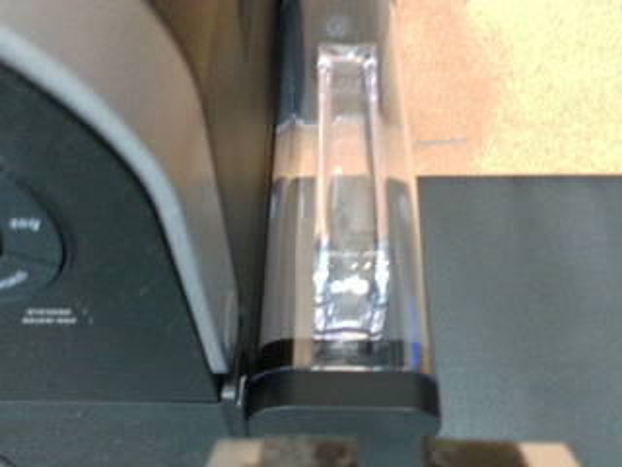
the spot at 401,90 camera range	35.0 cm
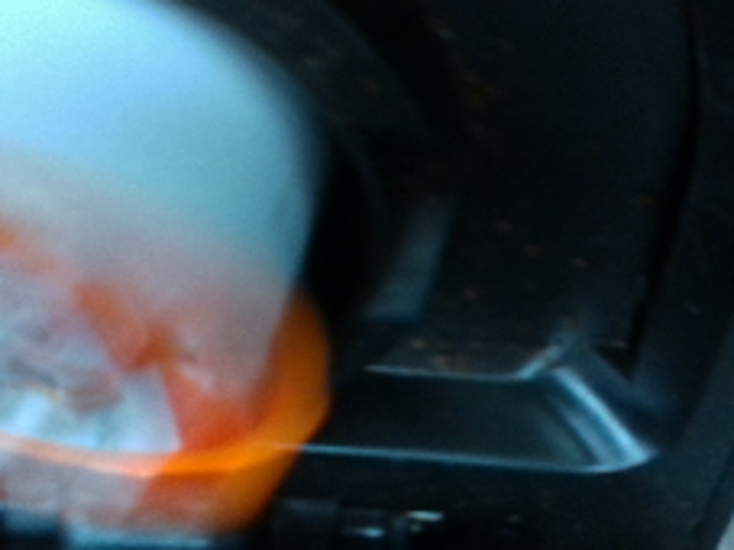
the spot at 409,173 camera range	7.4 cm
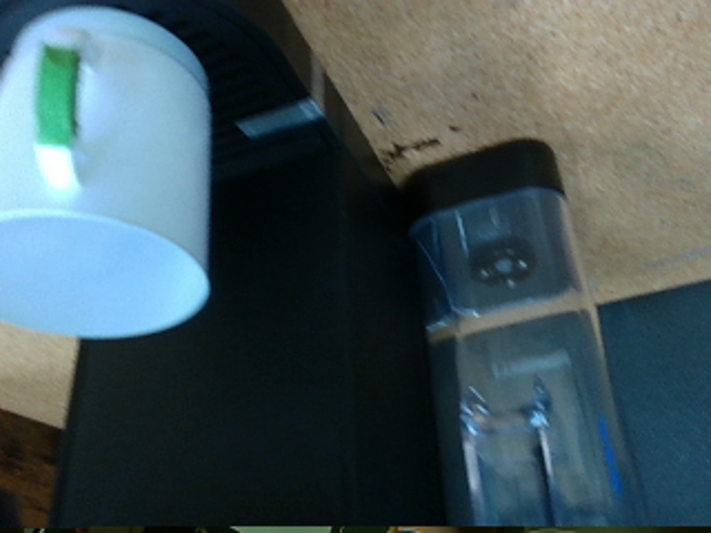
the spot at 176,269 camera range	21.1 cm
